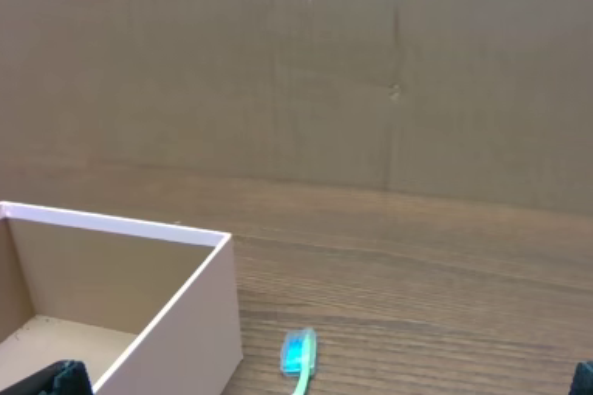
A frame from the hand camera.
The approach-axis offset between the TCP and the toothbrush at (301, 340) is 23.4 centimetres.
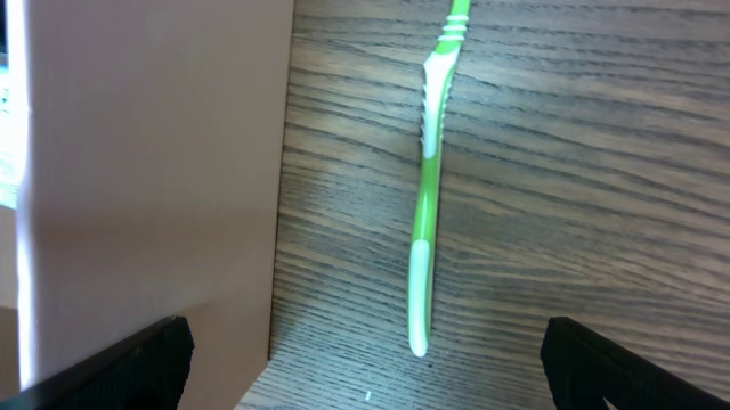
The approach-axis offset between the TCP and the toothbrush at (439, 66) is 6.9 centimetres.
